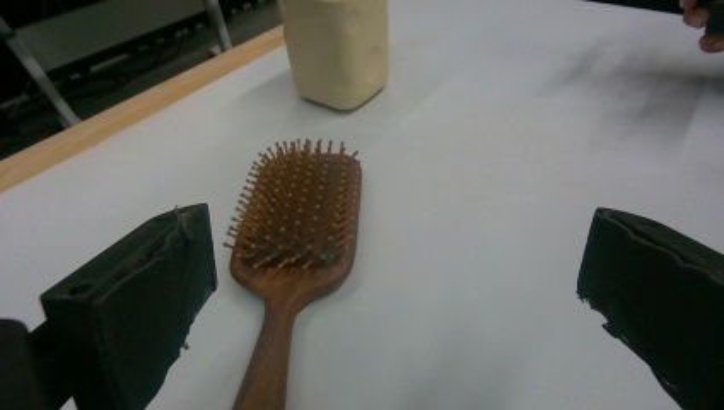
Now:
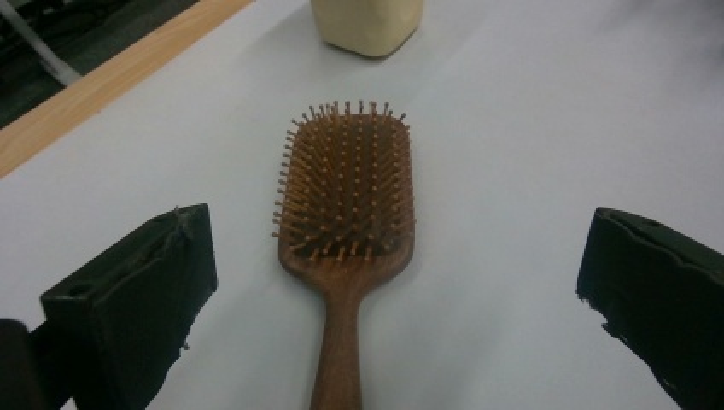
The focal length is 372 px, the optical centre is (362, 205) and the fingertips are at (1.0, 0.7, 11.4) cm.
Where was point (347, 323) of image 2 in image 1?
[281, 325]
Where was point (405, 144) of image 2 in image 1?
[353, 174]
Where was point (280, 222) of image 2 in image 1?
[236, 236]
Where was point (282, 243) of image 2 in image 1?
[235, 254]
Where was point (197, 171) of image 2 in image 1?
[169, 194]
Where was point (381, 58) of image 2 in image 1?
[349, 111]
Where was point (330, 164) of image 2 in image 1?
[282, 186]
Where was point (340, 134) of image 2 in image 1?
[295, 162]
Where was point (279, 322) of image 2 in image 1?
[222, 326]
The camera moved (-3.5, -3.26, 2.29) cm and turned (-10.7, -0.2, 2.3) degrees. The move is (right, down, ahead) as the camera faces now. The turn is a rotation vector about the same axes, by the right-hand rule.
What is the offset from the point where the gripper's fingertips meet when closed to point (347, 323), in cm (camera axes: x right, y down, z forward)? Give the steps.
Match in image 1: (281, 325)
Lens distortion: small
Without the rotation = (281, 325) rotated by (10.7, 0.2, -2.3) degrees = (289, 255)
Parallax in y = 255 − 323 = -68 px
Pixels from centre = 255 − 205 = 50 px
Depth = (focal length × move down − pixels from centre × move ahead) ÷ parallax = (372 × (-3.26) − 50 × 2.29) ÷ (-68) = (-1212.72 − 114.5) ÷ (-68) = -1327.22 ÷ (-68) = 19.5 cm
Right of the camera = (x − centre x) × depth ÷ focal length = (347 − 362) × 19.5 ÷ 372 = -0.8 cm
Down from the camera = (y − centre y) × depth ÷ focal length = (323 − 205) × 19.5 ÷ 372 = 6.2 cm
Offset = (right, down, depth) − fingertips = (-0.8, 6.2, 19.5) − (1.0, 0.7, 11.4) = (-1.8, 5.5, 8.1) cm
Would the fingertips close on that exact spot? no
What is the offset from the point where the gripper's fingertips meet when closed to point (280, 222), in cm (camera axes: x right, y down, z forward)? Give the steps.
Match in image 1: (236, 236)
Lens distortion: small
Without the rotation = (236, 236) rotated by (10.7, 0.2, -2.3) degrees = (237, 171)
Parallax in y = 171 − 222 = -51 px
Pixels from centre = 171 − 205 = -34 px
Depth = (focal length × move down − pixels from centre × move ahead) ÷ parallax = (372 × (-3.26) − (-34) × 2.29) ÷ (-51) = (-1212.72 − (-77.86)) ÷ (-51) = -1134.86 ÷ (-51) = 22.3 cm
Right of the camera = (x − centre x) × depth ÷ focal length = (280 − 362) × 22.3 ÷ 372 = -4.9 cm
Down from the camera = (y − centre y) × depth ÷ focal length = (222 − 205) × 22.3 ÷ 372 = 1.0 cm
Offset = (right, down, depth) − fingertips = (-4.9, 1.0, 22.3) − (1.0, 0.7, 11.4) = (-5.9, 0.3, 10.9) cm
Would the fingertips close on that exact spot? no
